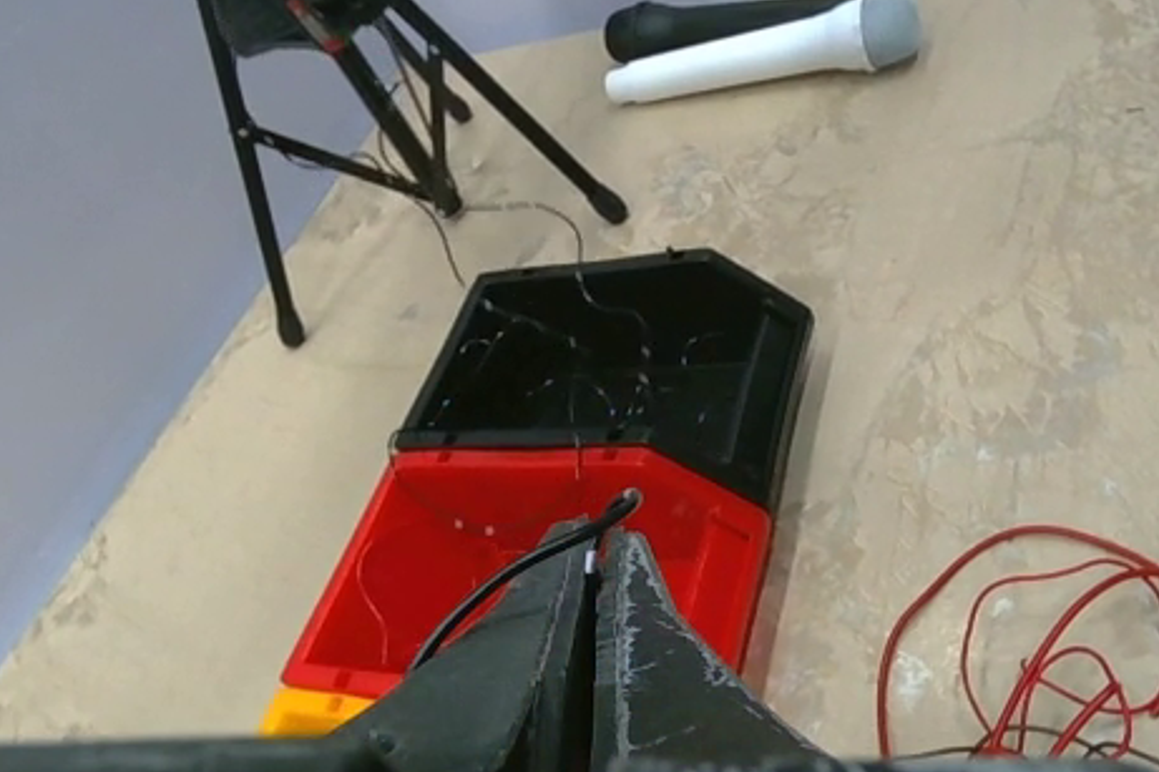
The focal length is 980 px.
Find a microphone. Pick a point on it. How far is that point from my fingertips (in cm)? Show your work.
Where the fingertips would meet: at (597, 552), depth ≈ 14.8 cm
Microphone: at (873, 31), depth ≈ 63.3 cm
Forward = object depth − fingertip depth = 63.3 − 14.8 = 48.5 cm
Right of the fingertips ≈ 15.2 cm
Down from the fingertips ≈ -25.7 cm
Distance = √(forward² + right² + down²) = √(48.5² + 15.2² + (-25.7)²) = 57.0 cm
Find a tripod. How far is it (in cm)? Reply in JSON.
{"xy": [431, 182], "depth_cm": 71.1}
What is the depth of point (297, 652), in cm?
41.5
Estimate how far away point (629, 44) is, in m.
0.75
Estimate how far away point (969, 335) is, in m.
0.49
